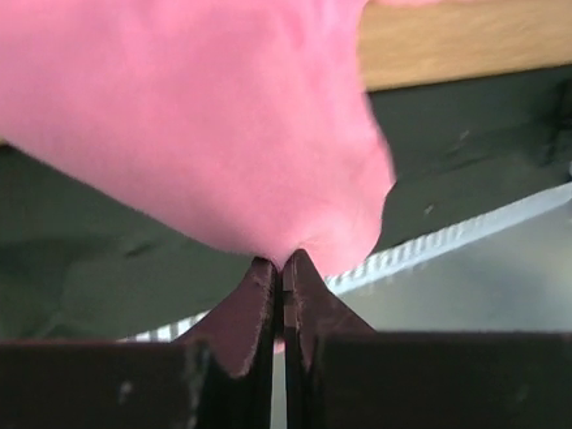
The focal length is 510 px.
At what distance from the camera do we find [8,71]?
17.6 cm

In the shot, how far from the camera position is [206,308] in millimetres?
267

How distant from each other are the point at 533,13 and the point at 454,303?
221mm

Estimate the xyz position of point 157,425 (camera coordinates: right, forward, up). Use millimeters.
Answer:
(-8, 32, -13)

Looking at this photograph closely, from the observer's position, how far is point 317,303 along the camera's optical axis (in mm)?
104

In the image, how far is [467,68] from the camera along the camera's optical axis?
31.7cm

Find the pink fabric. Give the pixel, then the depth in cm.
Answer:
(202, 81), 20.9 cm

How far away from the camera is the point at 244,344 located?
8.3cm

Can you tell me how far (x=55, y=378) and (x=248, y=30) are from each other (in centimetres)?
20.3

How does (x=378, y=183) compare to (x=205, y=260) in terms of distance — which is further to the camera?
(x=378, y=183)

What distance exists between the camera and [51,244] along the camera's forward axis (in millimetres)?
213

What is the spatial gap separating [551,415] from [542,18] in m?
0.378

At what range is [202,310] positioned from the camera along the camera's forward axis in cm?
26.6

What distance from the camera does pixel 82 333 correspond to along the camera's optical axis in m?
0.233

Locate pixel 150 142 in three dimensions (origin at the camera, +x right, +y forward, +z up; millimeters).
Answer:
(-53, 202, 28)

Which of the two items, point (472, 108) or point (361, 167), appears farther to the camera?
point (472, 108)

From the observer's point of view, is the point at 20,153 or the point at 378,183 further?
the point at 378,183
